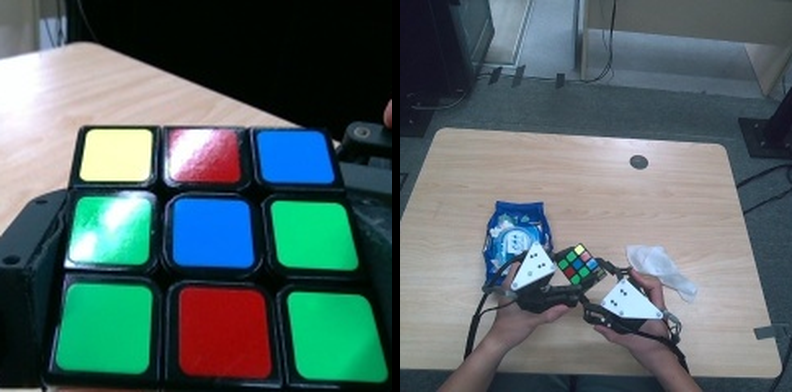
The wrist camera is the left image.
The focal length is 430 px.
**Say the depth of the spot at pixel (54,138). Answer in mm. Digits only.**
388

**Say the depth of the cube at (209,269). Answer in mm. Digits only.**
84

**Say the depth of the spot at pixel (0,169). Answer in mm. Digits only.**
334

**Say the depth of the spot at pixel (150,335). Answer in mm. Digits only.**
76

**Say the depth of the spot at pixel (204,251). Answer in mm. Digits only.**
86

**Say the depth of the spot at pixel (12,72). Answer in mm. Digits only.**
495

